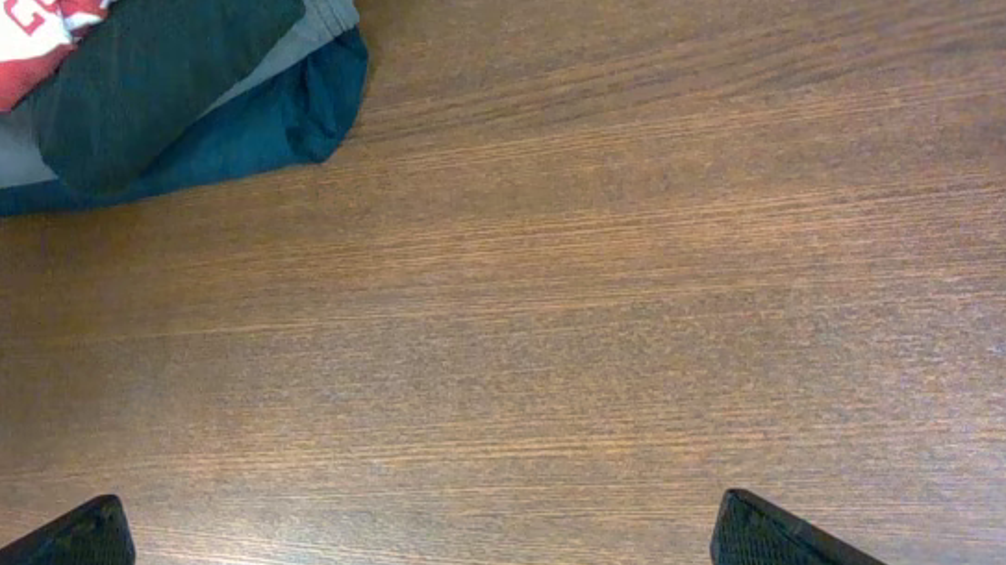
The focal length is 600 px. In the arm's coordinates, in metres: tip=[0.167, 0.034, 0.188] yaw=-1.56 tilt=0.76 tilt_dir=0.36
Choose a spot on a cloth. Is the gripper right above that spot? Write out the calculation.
Cloth: pixel (280, 126)
Where the gripper would land: (555, 484)
Offset right in the picture ~ -0.140 m
Offset up in the picture ~ 0.191 m
Picture right, in the arm's axes = (cos(yaw), sin(yaw)) = (cos(-1.56), sin(-1.56)) = (0.011, -1.000)
Picture up, in the arm's axes = (-sin(yaw), cos(yaw)) = (1.000, 0.011)
Move = offset right * picture right + offset up * picture up = -0.140 * (0.011, -1.000) + 0.191 * (1.000, 0.011) = (0.189, 0.142) m
Target = tip + move = (0.167, 0.034) + (0.189, 0.142) = (0.356, 0.176) m
Distance to move = sqrt(0.189**2 + 0.142**2) = 0.236 m
Lined up (within 0.02 m)? 0.236 >= 0.02, so no
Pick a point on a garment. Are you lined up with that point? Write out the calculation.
Garment: pixel (189, 34)
Where the gripper would land: (555, 484)
Offset right in the picture ~ -0.151 m
Offset up in the picture ~ 0.203 m
Picture right, in the arm's axes = (cos(yaw), sin(yaw)) = (cos(-1.56), sin(-1.56)) = (0.011, -1.000)
Picture up, in the arm's axes = (-sin(yaw), cos(yaw)) = (1.000, 0.011)
Move = offset right * picture right + offset up * picture up = -0.151 * (0.011, -1.000) + 0.203 * (1.000, 0.011) = (0.201, 0.153) m
Target = tip + move = (0.167, 0.034) + (0.201, 0.153) = (0.368, 0.187) m
Distance to move = sqrt(0.201**2 + 0.153**2) = 0.253 m
Lined up (within 0.02 m)? 0.253 >= 0.02, so no
